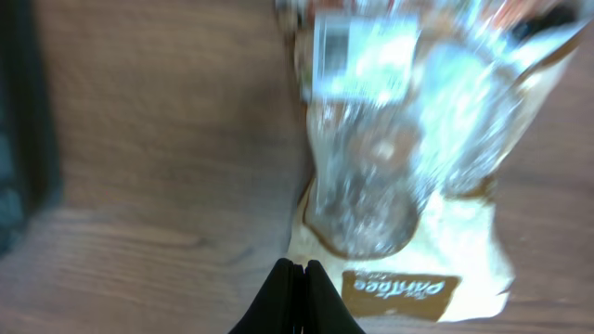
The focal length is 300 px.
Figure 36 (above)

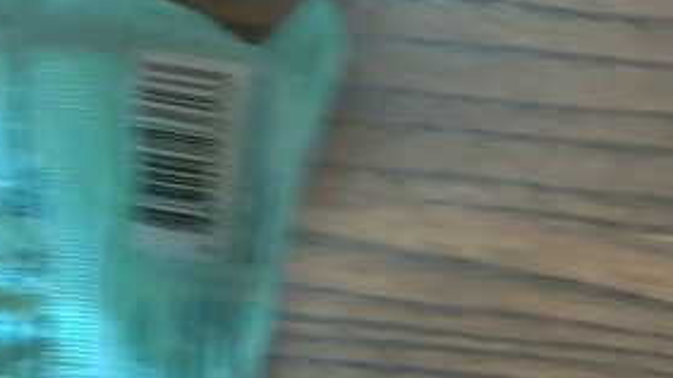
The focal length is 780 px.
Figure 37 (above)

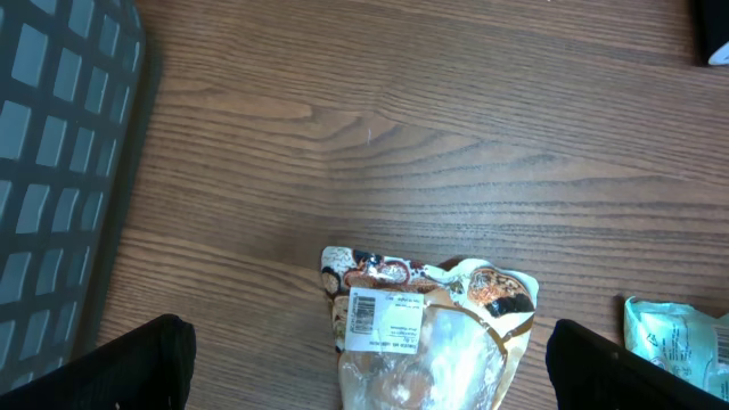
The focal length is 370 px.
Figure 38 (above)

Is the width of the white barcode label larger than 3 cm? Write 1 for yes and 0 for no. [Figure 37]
0
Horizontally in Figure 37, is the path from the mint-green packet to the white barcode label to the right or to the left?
Right.
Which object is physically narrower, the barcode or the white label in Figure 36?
The barcode.
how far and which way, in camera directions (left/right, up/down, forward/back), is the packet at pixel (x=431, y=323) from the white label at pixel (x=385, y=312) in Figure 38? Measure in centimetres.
Right: 3.0 cm, down: 0.8 cm and forward: 0.2 cm.
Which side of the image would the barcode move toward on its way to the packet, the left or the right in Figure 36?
Right.
